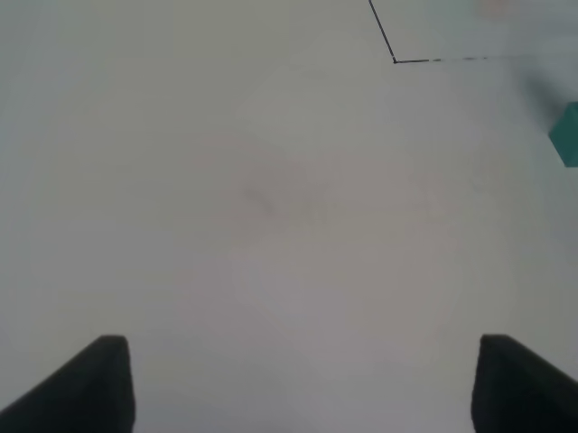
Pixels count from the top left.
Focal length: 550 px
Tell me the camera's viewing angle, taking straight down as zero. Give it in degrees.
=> 35
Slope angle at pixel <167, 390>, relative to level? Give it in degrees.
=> 0
